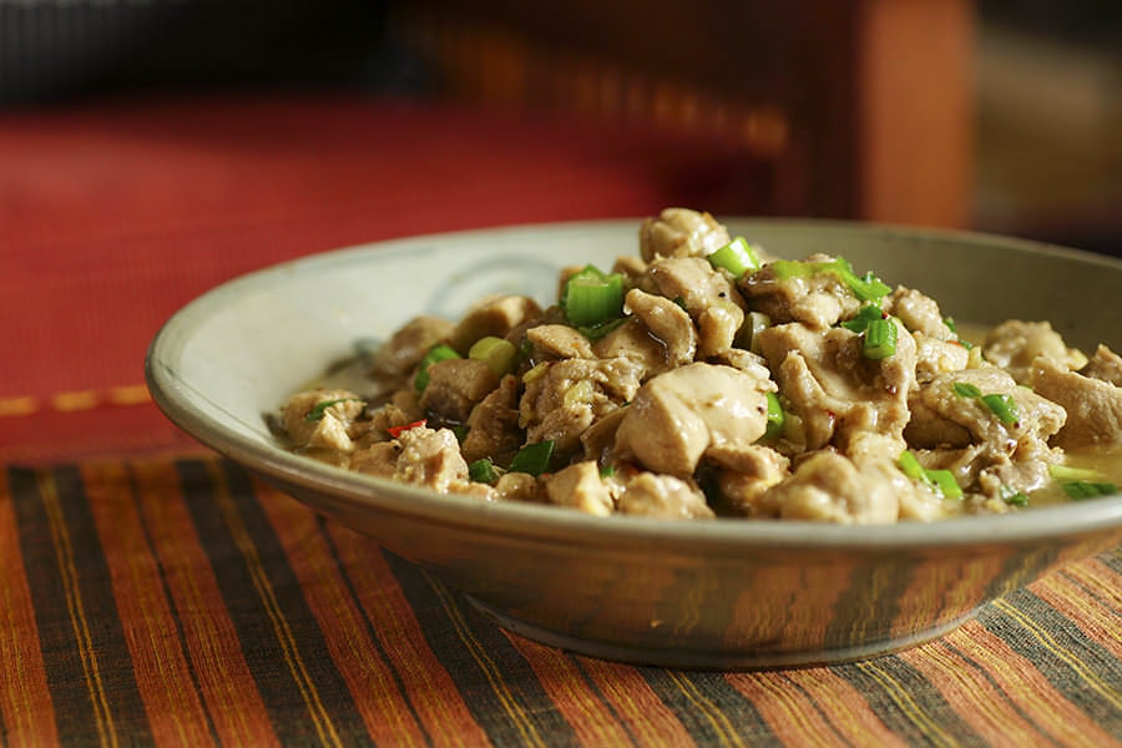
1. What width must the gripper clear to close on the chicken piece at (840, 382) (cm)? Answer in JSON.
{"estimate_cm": 3.5}
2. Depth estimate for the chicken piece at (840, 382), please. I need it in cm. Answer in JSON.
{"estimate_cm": 46.1}
